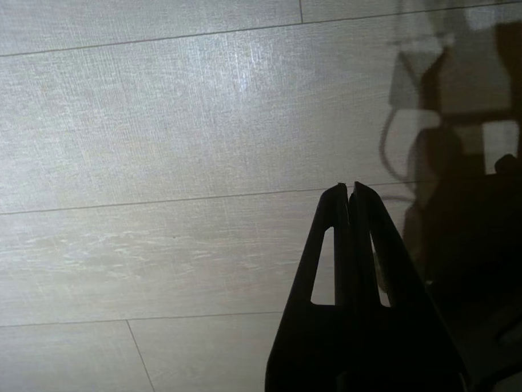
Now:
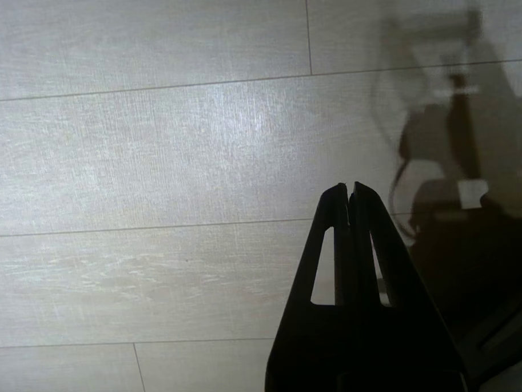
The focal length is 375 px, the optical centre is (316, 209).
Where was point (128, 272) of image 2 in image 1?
[112, 251]
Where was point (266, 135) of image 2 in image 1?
[252, 97]
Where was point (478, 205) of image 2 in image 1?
[493, 171]
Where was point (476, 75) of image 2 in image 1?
[498, 18]
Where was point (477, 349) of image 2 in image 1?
[490, 341]
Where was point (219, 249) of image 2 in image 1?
[208, 224]
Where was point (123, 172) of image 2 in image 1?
[93, 144]
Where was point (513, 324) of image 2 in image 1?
out of view
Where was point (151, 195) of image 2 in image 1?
[127, 168]
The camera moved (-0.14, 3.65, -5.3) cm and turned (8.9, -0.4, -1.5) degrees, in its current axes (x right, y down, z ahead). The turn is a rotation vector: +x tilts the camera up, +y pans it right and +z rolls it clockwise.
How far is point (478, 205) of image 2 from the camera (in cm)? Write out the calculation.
Match in image 1: (493, 171)
Lens distortion: small
Corrected for the turn = (493, 171) rotated by (-8.9, 0.4, 1.5) degrees = (496, 234)
Parallax in y = 234 - 205 = 29 px
Pixels from centre = 234 - 209 = 25 px
Depth = (focal length * move down - pixels from centre * move ahead) / parallax = (375 * 3.65 - 25 * (-5.3)) / 29 = (1368.75 - (-132.5)) / 29 = 1501.25 / 29 = 51.8 cm
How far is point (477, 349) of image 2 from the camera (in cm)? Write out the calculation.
Match in image 1: (490, 341)
Lens distortion: small
Corrected for the turn = (490, 341) rotated by (-8.9, 0.4, 1.5) degrees = (501, 417)
Parallax in y = 417 - 349 = 68 px
Pixels from centre = 417 - 209 = 208 px
Depth = (focal length * move down - pixels from centre * move ahead) / parallax = (375 * 3.65 - 208 * (-5.3)) / 68 = (1368.75 - (-1102.4)) / 68 = 2471.15 / 68 = 36.3 cm
